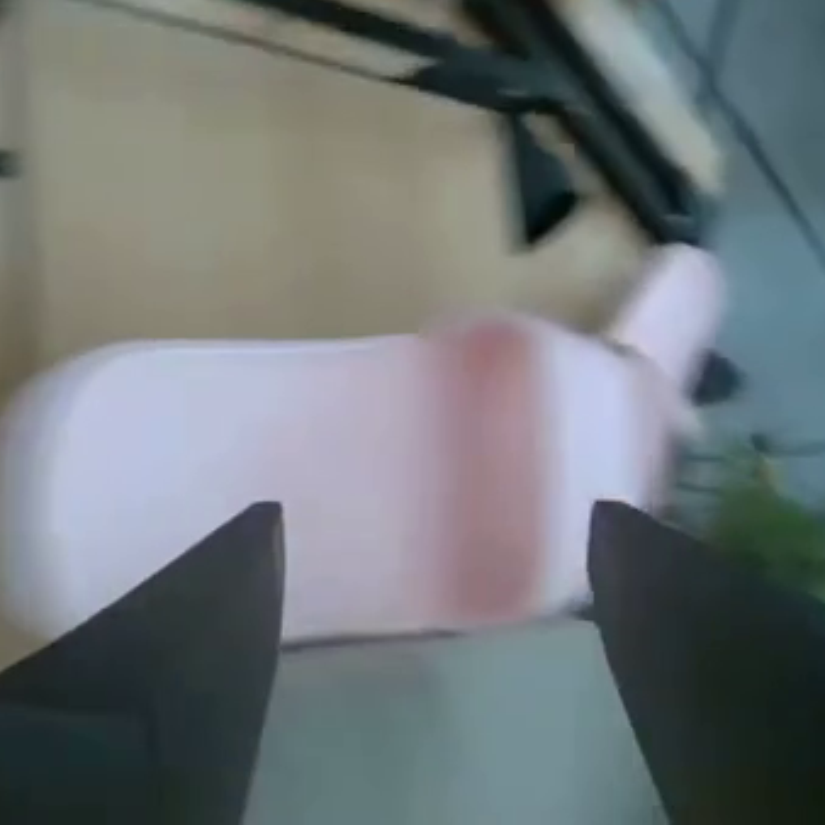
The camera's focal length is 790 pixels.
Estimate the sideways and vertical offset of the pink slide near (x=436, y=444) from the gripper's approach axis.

right 0.8 cm, then down 3.8 cm

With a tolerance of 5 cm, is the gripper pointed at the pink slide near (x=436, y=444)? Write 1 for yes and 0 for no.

1

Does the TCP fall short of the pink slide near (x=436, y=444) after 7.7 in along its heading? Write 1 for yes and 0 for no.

0

